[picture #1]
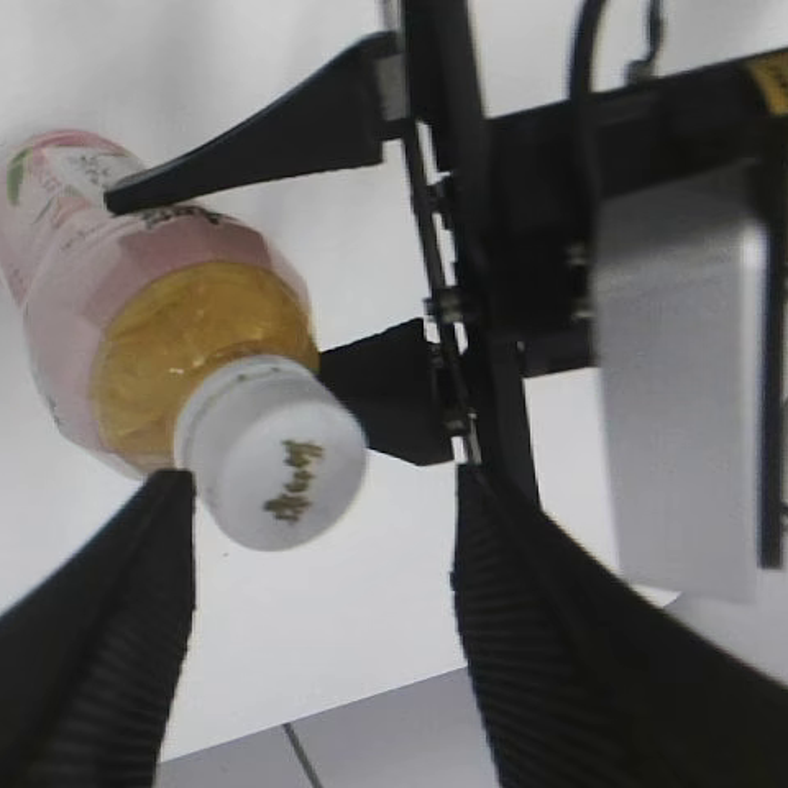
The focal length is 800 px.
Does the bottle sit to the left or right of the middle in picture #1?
Left.
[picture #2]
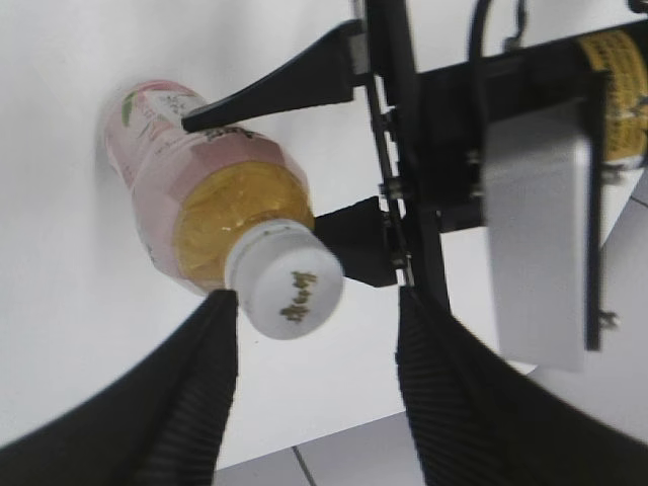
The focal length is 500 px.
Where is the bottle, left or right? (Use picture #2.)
Left.
